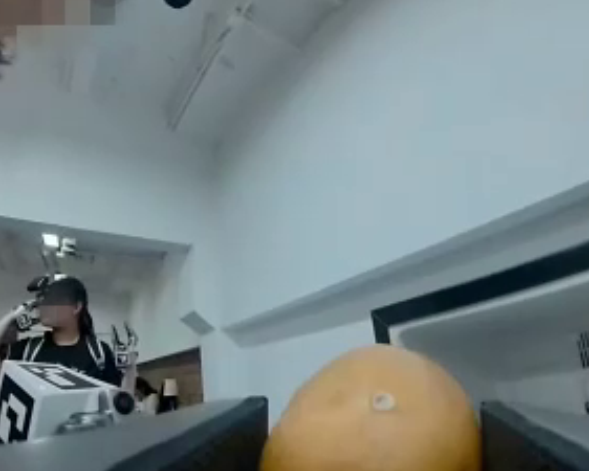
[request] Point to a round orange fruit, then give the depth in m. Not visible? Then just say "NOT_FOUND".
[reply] column 374, row 449, 0.06 meters
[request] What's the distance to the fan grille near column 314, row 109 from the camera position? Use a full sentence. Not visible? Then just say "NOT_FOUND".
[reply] NOT_FOUND
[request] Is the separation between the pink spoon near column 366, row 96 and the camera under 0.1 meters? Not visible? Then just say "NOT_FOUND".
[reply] NOT_FOUND
